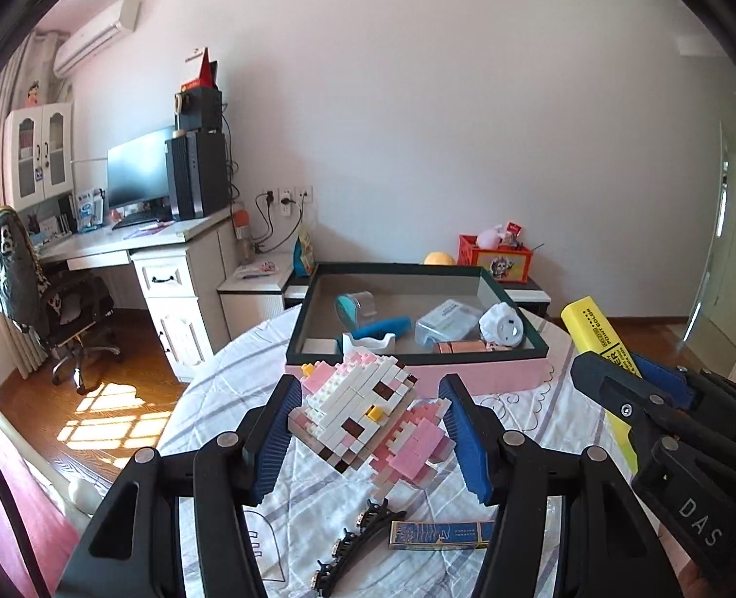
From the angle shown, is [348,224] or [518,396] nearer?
[518,396]

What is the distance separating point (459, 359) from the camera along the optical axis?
0.283 meters

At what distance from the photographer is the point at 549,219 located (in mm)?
1409

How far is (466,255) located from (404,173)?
0.489 metres

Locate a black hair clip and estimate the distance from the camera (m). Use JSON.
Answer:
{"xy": [350, 547], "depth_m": 0.154}

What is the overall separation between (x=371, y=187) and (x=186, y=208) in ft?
2.784

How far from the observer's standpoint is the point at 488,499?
61 millimetres

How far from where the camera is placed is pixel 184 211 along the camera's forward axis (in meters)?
1.058

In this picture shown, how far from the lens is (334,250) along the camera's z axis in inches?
59.08

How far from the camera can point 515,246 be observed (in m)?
1.360

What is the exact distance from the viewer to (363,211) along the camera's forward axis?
141.2cm

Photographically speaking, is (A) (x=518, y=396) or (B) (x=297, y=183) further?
(B) (x=297, y=183)

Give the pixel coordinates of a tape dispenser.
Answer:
[369, 343]

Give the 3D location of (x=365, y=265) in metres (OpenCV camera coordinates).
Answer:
(-0.004, -0.054, 0.486)

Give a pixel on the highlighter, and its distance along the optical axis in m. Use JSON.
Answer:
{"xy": [590, 324], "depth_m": 0.117}

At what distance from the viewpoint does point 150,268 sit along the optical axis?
0.946 m

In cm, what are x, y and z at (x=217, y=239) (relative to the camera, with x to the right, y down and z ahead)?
(-64.7, -25.7, 115.4)

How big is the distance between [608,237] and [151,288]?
8.134 ft

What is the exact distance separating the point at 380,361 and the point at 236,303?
4.052 ft

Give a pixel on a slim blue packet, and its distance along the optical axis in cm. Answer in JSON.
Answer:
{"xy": [442, 535], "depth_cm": 15.9}

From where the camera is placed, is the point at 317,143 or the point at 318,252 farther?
the point at 318,252

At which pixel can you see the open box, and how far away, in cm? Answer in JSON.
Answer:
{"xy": [471, 377], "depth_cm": 29.2}

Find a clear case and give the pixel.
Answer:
(447, 324)
